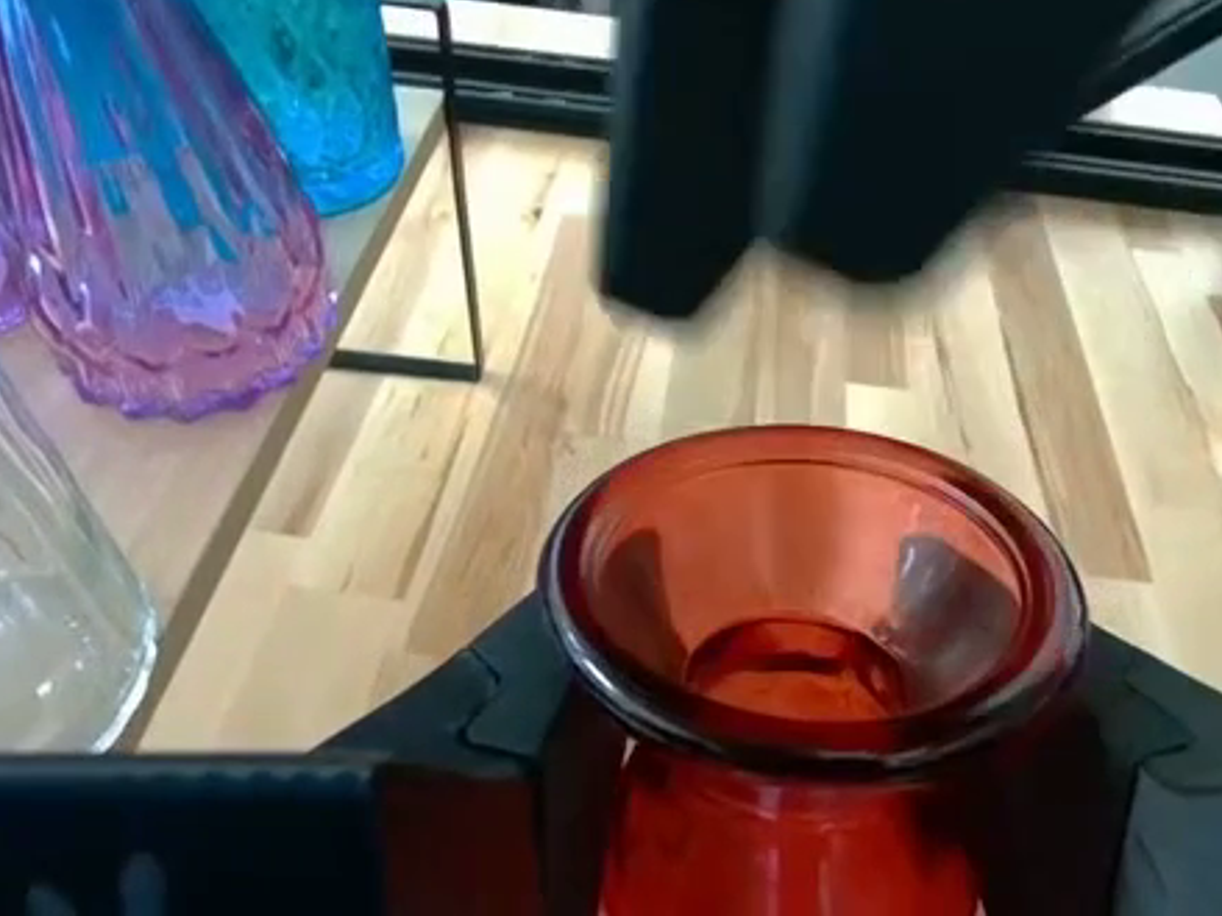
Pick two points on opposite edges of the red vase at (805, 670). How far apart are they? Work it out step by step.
True size ≈ 3.9 cm
Edges: (580, 670), (1073, 670)
Size in the image = 1073 − 580 = 493 px
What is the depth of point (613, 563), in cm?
9.0
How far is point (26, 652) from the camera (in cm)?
14.2
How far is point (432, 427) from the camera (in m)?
0.411
